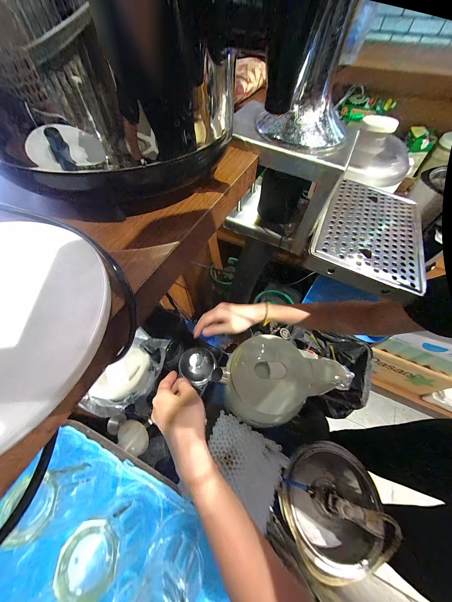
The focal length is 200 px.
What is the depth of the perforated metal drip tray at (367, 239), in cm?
32.8
